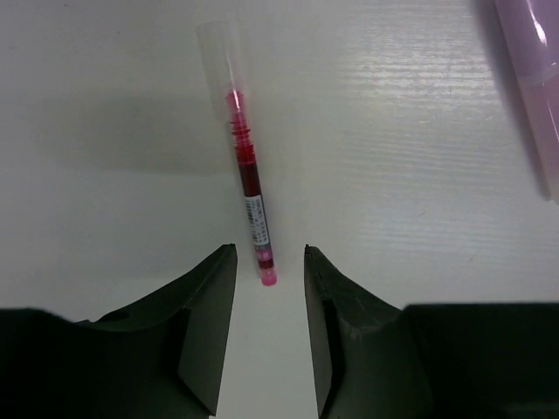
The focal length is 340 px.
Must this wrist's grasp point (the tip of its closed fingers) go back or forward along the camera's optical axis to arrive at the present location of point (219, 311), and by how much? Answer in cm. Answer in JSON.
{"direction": "back", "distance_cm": 3.1}

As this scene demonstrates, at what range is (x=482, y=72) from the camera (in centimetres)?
16.0

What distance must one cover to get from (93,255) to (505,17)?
0.244 m

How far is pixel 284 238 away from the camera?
20.0cm

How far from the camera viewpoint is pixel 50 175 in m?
0.188

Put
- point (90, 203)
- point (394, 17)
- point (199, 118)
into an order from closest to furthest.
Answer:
point (394, 17) < point (199, 118) < point (90, 203)

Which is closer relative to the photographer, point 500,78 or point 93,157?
point 500,78

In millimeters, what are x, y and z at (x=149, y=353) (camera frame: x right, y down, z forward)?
(-23, 25, 58)

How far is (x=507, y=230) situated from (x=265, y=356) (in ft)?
0.570

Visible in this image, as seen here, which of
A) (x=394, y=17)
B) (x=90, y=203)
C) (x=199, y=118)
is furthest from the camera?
(x=90, y=203)

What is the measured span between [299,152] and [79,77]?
0.114 meters

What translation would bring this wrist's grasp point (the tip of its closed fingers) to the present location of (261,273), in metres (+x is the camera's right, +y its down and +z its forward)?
(-0.006, 0.020, 0.057)

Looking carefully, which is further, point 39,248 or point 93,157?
point 39,248

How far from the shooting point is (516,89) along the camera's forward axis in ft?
0.531

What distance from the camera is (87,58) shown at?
0.163 metres

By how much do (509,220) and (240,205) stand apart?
152 mm

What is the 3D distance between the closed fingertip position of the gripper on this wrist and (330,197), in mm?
57

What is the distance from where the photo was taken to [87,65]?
16.4 cm

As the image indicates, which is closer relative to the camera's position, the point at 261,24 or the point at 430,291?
the point at 261,24

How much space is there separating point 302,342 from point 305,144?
0.136 m

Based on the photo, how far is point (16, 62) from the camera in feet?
0.539

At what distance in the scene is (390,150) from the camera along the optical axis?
177 mm

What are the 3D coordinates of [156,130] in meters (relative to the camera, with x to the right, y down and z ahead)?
(-0.065, -0.041, 0.176)

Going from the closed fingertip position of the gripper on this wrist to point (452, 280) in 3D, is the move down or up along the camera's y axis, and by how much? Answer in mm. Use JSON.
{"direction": "down", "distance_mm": 25}

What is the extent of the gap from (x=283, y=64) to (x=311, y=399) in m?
0.233

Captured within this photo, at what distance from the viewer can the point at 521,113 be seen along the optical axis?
16.6 centimetres

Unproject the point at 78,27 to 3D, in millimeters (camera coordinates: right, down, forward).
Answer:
(-95, -85, 158)
